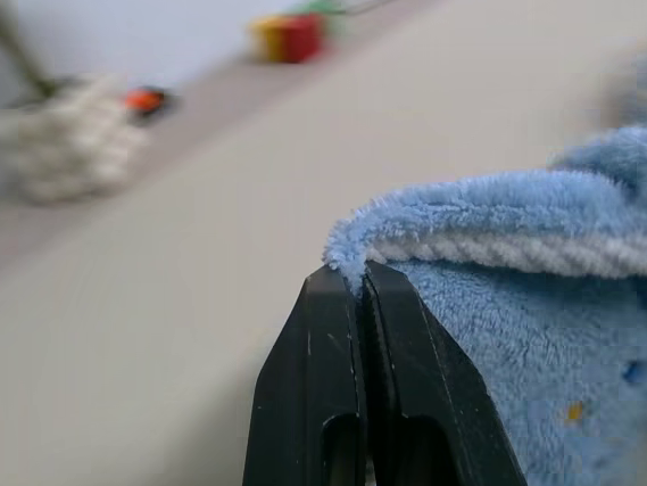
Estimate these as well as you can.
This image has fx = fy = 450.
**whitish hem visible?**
Yep

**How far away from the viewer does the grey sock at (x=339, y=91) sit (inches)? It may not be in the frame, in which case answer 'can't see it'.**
can't see it

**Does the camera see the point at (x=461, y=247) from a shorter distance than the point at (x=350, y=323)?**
Nope

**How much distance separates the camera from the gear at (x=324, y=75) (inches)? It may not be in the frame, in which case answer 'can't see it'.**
can't see it

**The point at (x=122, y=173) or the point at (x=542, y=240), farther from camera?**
point at (x=122, y=173)

